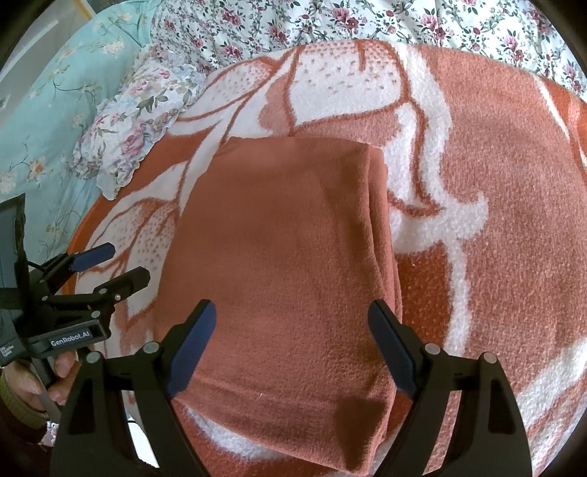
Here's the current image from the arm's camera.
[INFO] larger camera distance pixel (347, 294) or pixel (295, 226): pixel (295, 226)
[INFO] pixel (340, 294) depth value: 0.163 m
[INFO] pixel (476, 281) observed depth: 0.151 m
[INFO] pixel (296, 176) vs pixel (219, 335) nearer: pixel (219, 335)
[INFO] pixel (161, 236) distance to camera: 0.327 m
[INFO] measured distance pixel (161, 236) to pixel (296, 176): 0.243 m
